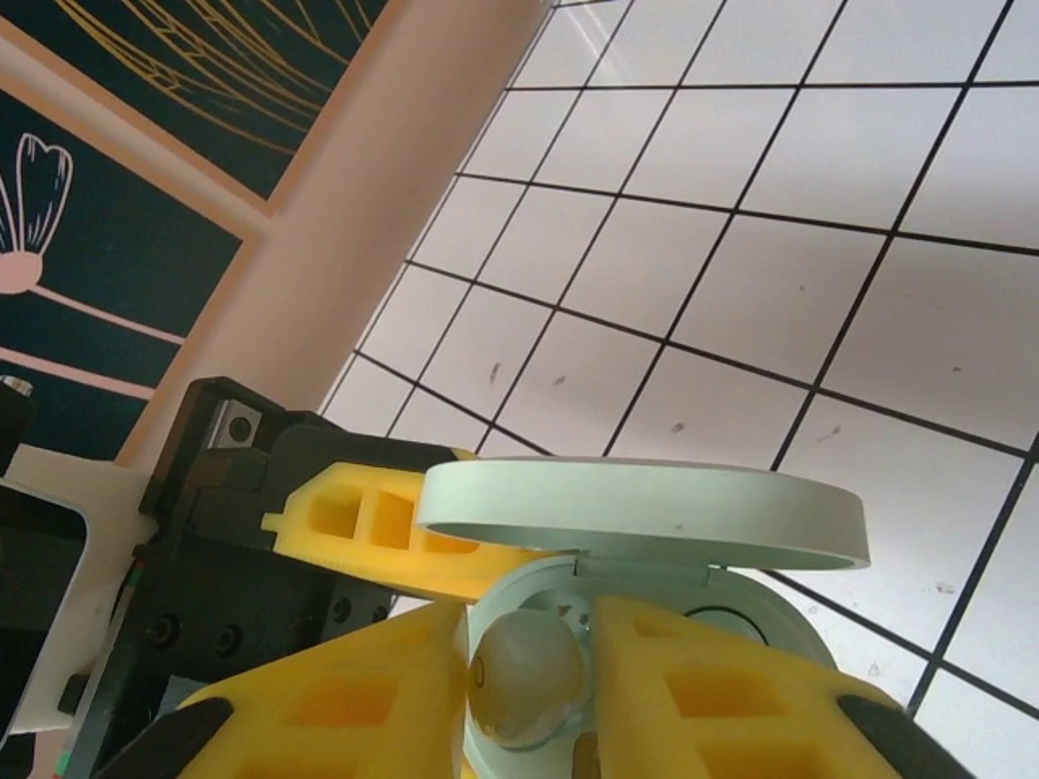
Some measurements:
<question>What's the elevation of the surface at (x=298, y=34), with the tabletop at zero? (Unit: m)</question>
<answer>0.16 meters</answer>
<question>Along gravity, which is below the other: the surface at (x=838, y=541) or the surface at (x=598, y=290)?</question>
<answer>the surface at (x=598, y=290)</answer>
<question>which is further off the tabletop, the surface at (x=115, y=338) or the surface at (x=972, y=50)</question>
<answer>the surface at (x=115, y=338)</answer>
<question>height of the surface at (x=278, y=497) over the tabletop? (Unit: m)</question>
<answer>0.27 meters</answer>
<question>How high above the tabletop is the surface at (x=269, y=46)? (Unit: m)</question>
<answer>0.18 meters</answer>
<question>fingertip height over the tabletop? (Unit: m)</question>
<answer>0.27 meters</answer>
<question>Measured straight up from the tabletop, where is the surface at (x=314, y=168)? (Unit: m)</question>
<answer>0.09 meters</answer>
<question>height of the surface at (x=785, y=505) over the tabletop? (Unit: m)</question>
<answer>0.27 meters</answer>
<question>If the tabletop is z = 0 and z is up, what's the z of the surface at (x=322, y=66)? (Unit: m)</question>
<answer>0.13 meters</answer>
